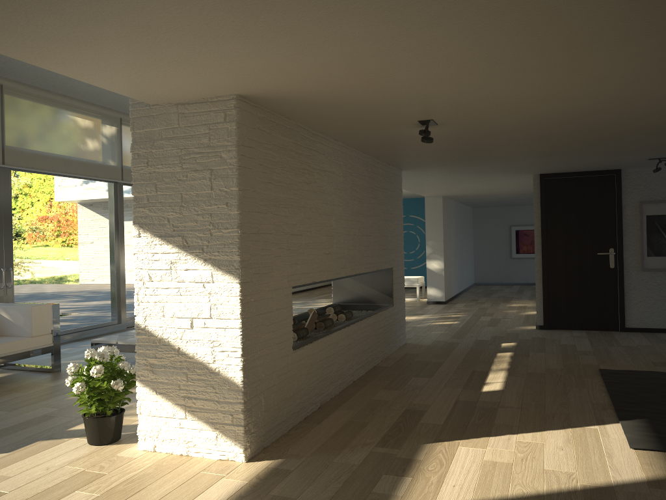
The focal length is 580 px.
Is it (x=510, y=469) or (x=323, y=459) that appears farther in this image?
(x=323, y=459)

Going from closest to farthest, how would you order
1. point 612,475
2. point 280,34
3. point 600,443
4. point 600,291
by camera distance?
point 280,34 < point 612,475 < point 600,443 < point 600,291

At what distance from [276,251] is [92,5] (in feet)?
6.03

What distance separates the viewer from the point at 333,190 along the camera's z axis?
174 inches

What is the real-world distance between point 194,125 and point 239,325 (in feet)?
3.66

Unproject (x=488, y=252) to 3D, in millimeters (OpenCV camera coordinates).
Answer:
(3895, 260, 14483)

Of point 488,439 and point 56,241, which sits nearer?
point 488,439

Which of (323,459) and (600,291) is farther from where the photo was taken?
(600,291)

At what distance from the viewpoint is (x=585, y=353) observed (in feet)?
18.7

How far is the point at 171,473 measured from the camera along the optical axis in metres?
2.94

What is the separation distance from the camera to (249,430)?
311 cm

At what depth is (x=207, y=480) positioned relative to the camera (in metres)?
2.84

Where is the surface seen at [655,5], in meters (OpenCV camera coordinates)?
(1.12, -0.83, 2.01)

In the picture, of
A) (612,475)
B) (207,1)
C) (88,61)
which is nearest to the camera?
(207,1)

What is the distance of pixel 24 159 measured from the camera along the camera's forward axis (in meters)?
6.56

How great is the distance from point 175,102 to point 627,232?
19.0 feet

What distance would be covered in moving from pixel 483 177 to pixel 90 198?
515 centimetres

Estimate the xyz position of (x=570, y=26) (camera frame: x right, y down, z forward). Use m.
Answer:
(0.90, -0.82, 2.19)

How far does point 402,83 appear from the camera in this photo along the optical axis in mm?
2917

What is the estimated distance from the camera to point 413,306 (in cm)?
1020

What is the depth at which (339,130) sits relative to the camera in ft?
13.5

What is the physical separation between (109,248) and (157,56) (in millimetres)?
6005

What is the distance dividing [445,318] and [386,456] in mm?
5623
